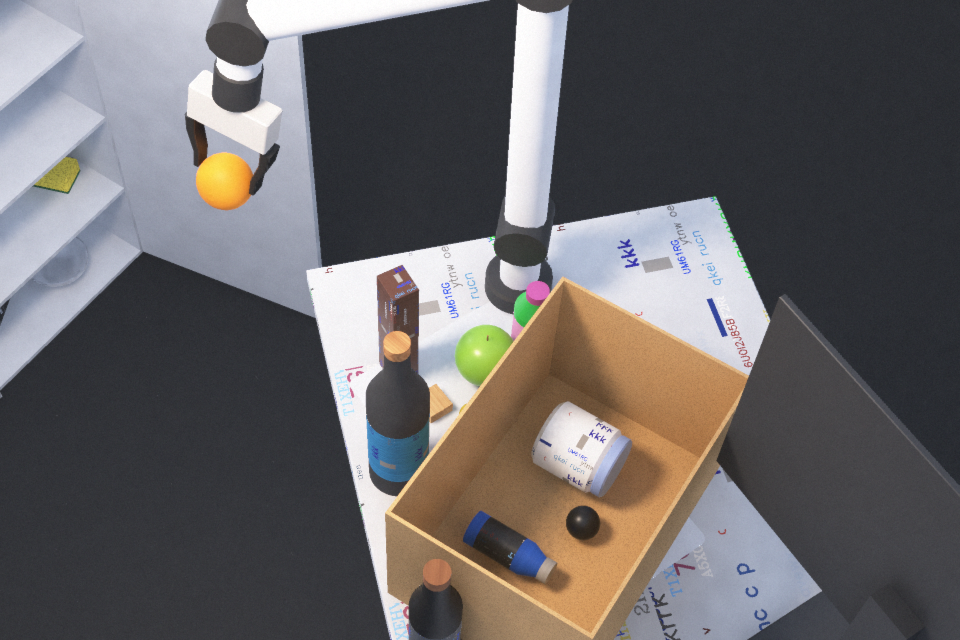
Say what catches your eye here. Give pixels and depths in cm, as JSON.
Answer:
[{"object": "ball", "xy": [583, 522], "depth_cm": 172.4}, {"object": "jar", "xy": [581, 449], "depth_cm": 173.0}]

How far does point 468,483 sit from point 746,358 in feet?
1.411

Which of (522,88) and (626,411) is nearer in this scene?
(522,88)

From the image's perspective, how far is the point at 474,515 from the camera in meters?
1.767

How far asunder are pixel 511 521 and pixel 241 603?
1.060 metres

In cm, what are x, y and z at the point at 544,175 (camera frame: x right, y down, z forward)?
(7.9, -17.8, 173.0)

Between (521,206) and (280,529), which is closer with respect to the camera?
(521,206)

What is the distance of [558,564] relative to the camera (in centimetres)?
173.5

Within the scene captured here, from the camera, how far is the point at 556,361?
185.4 cm

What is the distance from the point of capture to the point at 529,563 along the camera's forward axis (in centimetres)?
169.3

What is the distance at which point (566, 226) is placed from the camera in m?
2.032

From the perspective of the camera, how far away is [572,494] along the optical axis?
5.871 ft

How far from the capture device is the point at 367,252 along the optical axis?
3129 mm

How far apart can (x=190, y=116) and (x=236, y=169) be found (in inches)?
3.74

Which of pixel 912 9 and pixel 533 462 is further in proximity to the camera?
pixel 912 9

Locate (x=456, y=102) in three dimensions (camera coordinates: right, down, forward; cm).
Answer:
(-5.7, -52.4, 338.8)

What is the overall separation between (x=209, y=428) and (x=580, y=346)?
1283mm

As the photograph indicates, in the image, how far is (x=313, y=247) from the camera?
280.5cm
